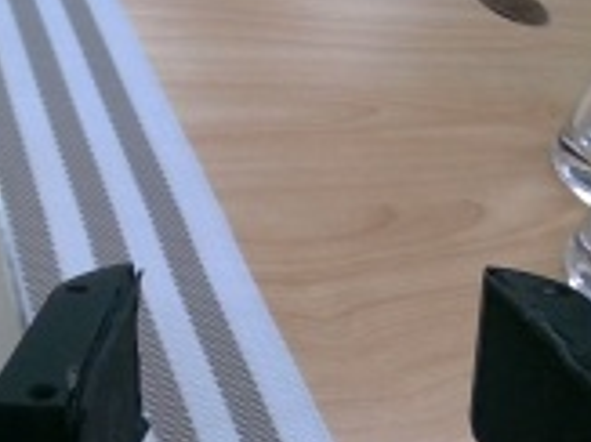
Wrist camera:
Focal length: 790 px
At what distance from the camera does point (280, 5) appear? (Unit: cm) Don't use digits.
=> Forty centimetres.
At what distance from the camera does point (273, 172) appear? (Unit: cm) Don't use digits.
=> Thirty centimetres.
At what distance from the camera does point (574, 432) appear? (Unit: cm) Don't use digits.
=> Eight centimetres.
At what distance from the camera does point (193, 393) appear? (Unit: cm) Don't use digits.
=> Twenty-one centimetres.
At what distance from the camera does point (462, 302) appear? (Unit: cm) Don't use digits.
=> Twenty-eight centimetres.
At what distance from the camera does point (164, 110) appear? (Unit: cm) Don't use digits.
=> Thirty-one centimetres.
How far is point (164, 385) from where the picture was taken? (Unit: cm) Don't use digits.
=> Twenty-one centimetres.
